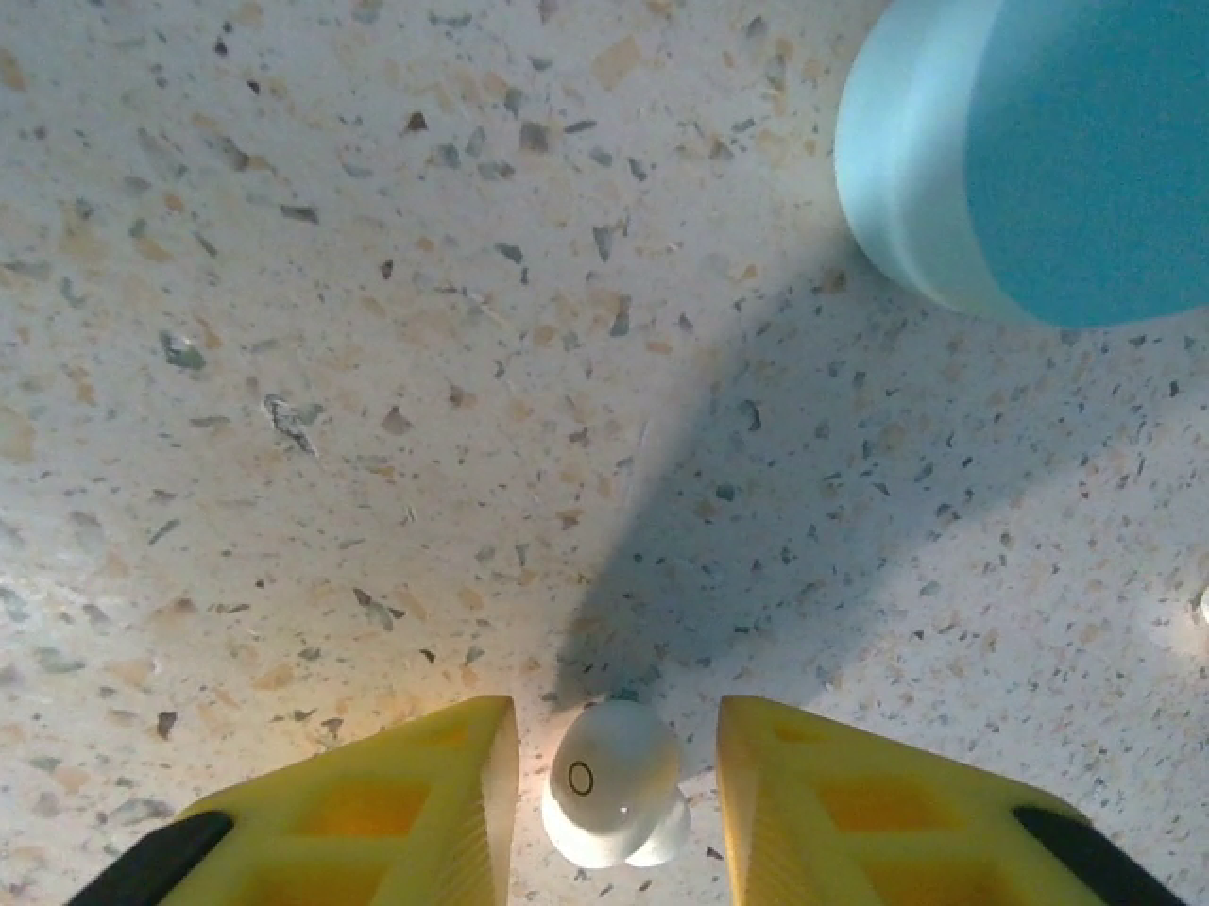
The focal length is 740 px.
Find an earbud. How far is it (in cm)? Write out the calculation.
Pixel: (614, 806)
Endpoints: (612, 701), (618, 863)
Size in pixels = sqrt((618 - 612)^2 + (863 - 701)^2) = 162 px
Physical size ≈ 1.9 cm
Distance = focal length * physical size / size in pixels = 740 * 1.9 / 162 = 8.7 cm
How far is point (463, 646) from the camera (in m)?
0.091
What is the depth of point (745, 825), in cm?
7.8
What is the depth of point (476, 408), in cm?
8.2
